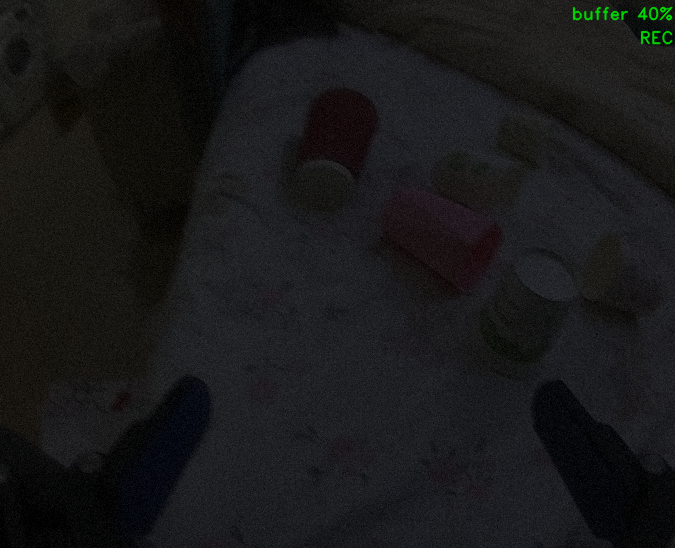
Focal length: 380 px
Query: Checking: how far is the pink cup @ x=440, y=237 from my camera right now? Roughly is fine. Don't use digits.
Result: Two hundred ninety-two millimetres.
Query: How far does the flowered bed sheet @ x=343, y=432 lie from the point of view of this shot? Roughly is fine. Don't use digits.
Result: Two hundred thirty-two millimetres.
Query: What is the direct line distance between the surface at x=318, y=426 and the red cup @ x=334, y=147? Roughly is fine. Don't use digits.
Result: Two hundred fifty-four millimetres.
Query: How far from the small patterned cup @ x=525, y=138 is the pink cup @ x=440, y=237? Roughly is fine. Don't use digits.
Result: Two hundred sixty-one millimetres.
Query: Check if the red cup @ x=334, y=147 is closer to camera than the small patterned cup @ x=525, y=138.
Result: Yes.
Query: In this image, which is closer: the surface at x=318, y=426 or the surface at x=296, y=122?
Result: The surface at x=318, y=426.
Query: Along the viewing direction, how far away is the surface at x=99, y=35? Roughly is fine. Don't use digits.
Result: Five hundred seventy-nine millimetres.
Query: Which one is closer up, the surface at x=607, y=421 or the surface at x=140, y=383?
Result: The surface at x=607, y=421.
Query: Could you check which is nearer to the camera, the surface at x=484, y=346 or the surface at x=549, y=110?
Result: The surface at x=484, y=346.
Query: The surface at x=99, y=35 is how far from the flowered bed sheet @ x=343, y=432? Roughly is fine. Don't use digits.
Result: Eight hundred seventy-five millimetres.
